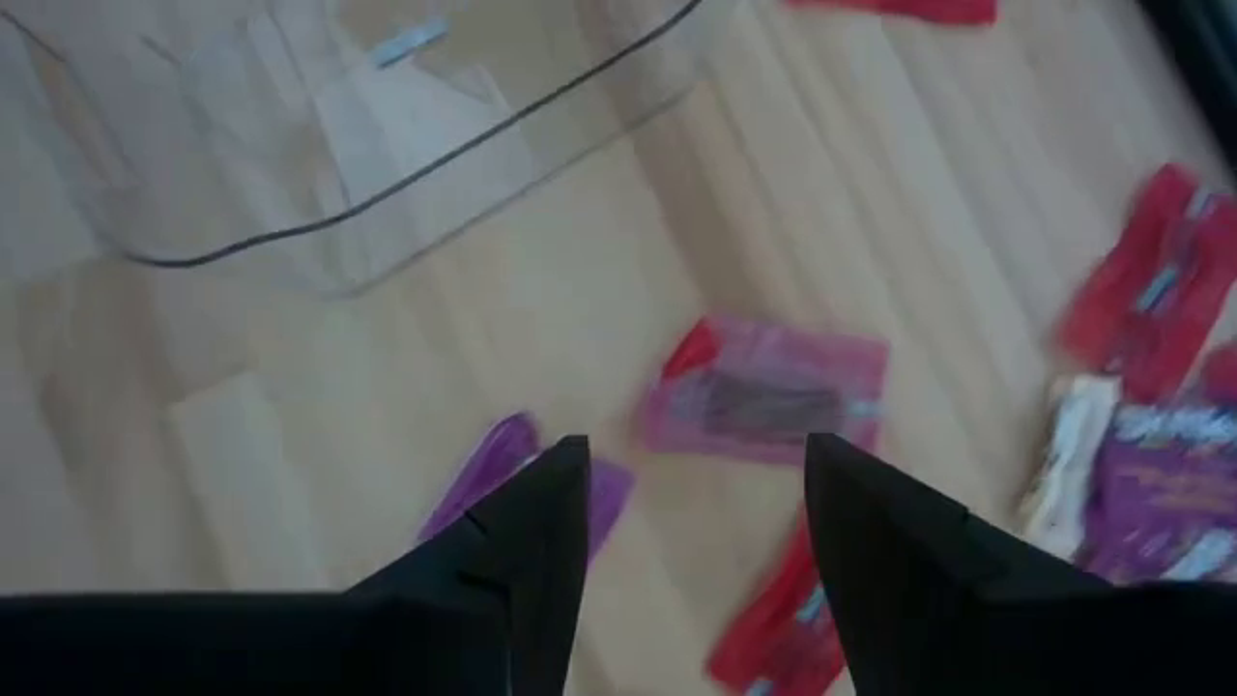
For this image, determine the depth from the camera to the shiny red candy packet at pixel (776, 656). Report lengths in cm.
27.7 cm
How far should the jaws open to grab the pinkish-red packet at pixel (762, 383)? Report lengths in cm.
6.3 cm
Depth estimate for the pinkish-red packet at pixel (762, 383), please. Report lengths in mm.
292 mm
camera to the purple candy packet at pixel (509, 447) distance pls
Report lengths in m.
0.285 m
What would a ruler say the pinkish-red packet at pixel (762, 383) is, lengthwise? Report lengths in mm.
105 mm
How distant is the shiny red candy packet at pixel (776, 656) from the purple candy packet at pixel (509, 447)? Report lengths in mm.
150 mm
